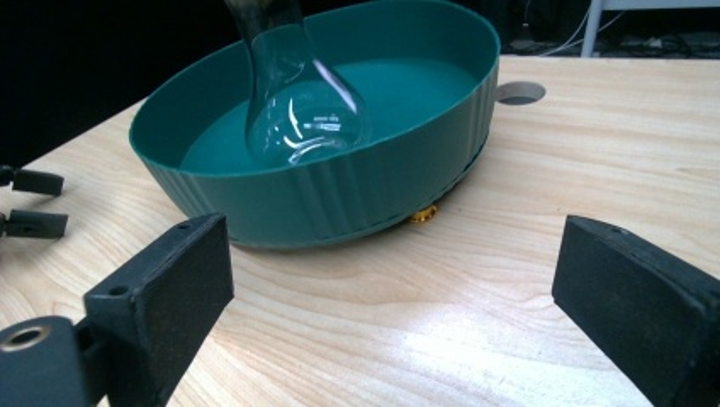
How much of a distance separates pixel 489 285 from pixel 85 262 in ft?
1.05

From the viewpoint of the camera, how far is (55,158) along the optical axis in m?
0.49

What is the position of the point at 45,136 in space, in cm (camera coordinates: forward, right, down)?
(95.1, -81.6, -17.4)

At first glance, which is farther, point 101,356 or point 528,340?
point 528,340

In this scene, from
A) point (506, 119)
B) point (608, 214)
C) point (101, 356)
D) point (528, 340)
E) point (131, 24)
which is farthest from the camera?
point (131, 24)

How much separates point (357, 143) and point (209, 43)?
1.21 meters

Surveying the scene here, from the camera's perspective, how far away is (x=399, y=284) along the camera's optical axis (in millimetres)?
226

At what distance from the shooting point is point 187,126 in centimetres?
34.8

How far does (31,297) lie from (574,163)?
1.414ft

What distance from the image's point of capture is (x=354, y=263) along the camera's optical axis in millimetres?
246

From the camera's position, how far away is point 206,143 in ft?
1.15

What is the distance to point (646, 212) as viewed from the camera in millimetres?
225

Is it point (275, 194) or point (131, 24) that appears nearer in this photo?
point (275, 194)

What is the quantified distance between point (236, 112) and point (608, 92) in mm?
358

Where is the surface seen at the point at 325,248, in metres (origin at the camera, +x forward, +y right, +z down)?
(0.261, -0.024, 0.032)

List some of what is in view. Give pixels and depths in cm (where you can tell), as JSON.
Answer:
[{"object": "clear glass flask", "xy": [298, 111]}, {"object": "green basin", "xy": [338, 199], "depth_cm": 20.0}]

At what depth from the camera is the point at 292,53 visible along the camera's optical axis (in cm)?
21.9

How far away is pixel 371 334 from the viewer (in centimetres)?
20.4
